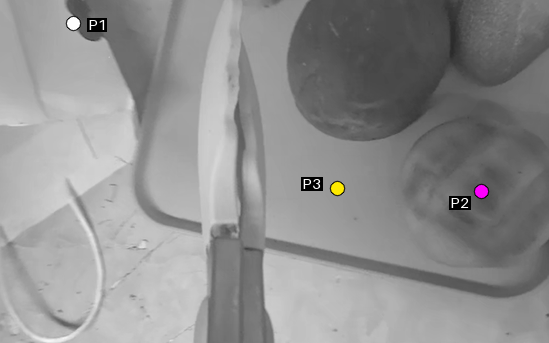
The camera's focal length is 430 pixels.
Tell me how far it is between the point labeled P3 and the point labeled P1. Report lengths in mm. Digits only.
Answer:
185
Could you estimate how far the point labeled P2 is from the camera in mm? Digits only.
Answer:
232
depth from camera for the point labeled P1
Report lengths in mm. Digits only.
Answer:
258
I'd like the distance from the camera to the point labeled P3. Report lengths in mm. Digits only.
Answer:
290
